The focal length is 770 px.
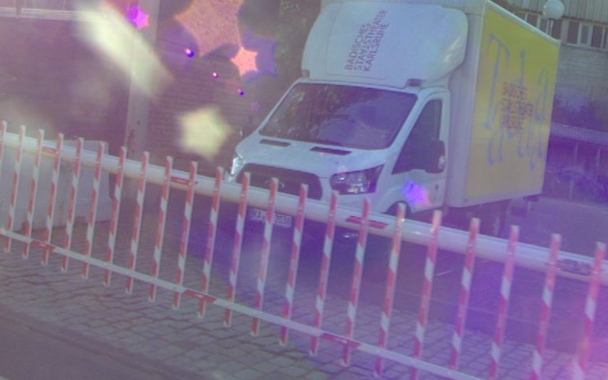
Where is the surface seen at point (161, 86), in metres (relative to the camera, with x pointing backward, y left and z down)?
(-15.52, 2.90, -2.02)

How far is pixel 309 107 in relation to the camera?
1005 centimetres

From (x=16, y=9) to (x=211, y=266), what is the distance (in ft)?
38.2

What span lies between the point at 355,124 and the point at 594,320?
382 centimetres

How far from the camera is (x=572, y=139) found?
29386 mm

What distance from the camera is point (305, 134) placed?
8.89 m

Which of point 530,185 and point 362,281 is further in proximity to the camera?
point 530,185

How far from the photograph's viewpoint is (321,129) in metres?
10.5

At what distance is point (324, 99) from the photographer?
1029 centimetres

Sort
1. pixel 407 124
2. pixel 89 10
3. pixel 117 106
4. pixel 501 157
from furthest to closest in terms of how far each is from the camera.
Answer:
pixel 89 10 > pixel 117 106 > pixel 501 157 > pixel 407 124

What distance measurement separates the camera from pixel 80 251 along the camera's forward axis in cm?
833

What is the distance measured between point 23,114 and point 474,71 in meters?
7.53

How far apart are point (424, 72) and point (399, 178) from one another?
4.55 ft

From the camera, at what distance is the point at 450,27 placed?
9.19m

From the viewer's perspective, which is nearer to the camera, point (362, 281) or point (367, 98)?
point (362, 281)

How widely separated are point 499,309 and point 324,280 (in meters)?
1.78

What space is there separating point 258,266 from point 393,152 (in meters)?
1.90

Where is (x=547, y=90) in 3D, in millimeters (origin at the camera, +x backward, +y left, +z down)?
(-12614, -3967, -1572)

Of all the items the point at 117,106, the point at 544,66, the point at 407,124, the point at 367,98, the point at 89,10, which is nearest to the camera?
the point at 407,124

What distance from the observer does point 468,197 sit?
9867 millimetres

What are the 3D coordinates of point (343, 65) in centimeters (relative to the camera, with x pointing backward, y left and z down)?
(-936, -48, -147)

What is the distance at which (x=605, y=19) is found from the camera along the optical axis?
150ft

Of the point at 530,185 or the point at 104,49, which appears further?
the point at 104,49
